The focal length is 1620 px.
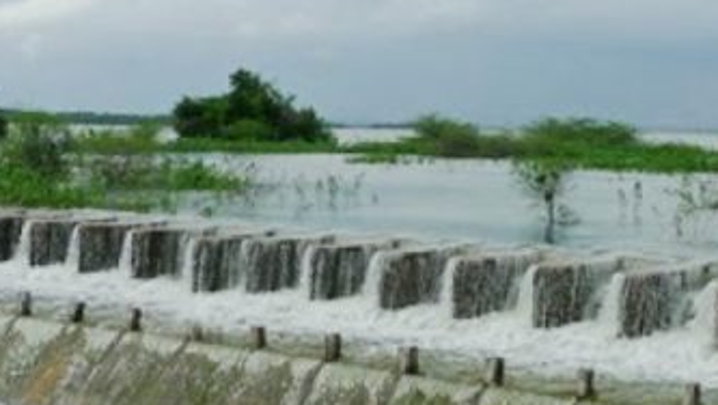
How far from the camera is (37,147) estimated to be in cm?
4627

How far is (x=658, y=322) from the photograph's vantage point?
61.0 ft

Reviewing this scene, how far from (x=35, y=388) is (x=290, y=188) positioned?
113 ft

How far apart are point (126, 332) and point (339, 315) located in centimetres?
411

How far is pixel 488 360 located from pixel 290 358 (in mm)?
2255

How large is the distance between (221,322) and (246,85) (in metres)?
58.6

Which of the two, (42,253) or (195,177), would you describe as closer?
(42,253)

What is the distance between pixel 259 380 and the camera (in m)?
15.1

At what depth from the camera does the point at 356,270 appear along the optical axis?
69.7 feet

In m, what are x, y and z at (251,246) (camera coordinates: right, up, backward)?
(-1.47, -0.61, -22.23)

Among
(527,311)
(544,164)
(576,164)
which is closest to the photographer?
(527,311)

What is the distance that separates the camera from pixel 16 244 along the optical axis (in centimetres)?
2611

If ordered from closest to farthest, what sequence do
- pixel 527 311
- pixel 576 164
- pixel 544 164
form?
pixel 527 311 < pixel 544 164 < pixel 576 164

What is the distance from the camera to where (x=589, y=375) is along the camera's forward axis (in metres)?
13.1

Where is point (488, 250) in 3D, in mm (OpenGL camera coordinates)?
(1662, -624, -20739)

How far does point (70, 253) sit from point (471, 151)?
53798mm

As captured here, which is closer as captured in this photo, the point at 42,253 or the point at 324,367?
the point at 324,367

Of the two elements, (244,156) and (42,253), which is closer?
(42,253)

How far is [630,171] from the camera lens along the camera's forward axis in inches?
2479

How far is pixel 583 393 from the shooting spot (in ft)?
42.8

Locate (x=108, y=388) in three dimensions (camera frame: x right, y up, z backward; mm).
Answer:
(-2513, -1878, -16428)

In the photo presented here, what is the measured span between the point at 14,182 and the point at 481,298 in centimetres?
2483

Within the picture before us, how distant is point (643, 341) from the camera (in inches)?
722
